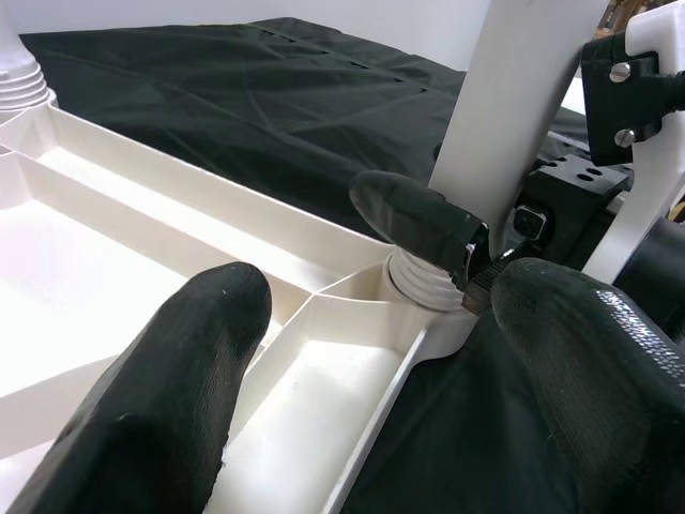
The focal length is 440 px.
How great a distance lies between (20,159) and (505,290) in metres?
0.277

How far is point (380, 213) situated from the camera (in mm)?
178

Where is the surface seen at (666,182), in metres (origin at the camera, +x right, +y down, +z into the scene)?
(0.095, -0.022, 0.128)

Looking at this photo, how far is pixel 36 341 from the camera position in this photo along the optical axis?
18.6 centimetres

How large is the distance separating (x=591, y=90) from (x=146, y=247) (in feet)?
0.717

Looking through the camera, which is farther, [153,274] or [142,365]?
[153,274]

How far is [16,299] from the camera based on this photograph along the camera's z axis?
20.1 centimetres

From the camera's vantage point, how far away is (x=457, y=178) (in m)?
0.176

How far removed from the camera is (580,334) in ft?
0.228

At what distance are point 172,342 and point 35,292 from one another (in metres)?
0.188

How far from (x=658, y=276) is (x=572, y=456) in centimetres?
9.4

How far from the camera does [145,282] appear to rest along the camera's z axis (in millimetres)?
225

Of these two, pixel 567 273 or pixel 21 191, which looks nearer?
pixel 567 273

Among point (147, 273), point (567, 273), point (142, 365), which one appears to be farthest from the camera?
point (147, 273)

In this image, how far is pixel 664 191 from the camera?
0.423ft

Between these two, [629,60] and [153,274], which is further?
[153,274]

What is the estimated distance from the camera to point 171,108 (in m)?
0.393

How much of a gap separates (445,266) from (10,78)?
0.317 metres

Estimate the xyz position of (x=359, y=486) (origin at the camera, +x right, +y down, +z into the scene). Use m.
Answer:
(0.005, 0.089, 0.167)

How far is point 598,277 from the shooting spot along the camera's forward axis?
0.142 meters

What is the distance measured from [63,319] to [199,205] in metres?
0.106

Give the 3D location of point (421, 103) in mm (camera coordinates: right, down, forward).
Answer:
(87, -177, 500)

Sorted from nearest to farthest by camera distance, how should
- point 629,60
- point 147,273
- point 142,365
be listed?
point 142,365 < point 629,60 < point 147,273
